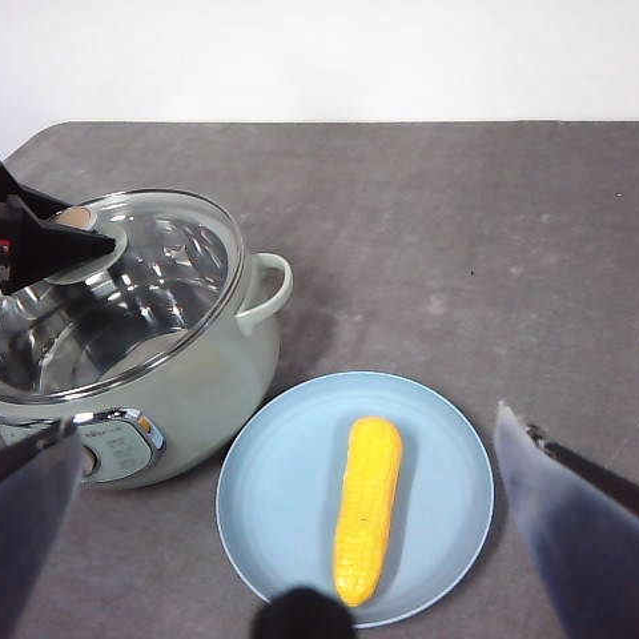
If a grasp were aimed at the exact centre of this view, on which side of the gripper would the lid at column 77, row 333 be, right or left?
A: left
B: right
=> A
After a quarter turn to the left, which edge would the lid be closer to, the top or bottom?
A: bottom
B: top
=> A
